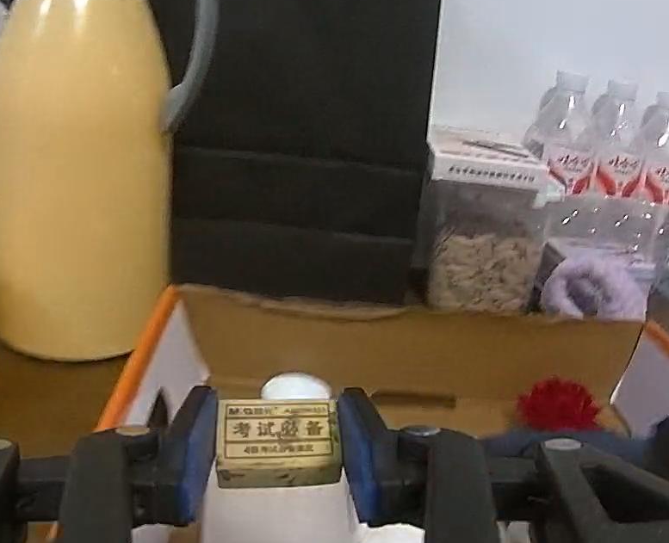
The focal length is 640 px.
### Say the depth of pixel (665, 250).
~26.5 inches

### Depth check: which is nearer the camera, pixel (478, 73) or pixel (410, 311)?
Pixel (410, 311)

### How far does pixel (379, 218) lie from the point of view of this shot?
~21.7 inches

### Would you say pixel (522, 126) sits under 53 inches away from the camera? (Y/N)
Y

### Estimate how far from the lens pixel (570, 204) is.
~24.5 inches

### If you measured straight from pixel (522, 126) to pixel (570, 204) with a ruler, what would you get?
~3.8 inches

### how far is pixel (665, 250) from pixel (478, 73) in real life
~11.8 inches

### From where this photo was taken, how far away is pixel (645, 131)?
~24.9 inches

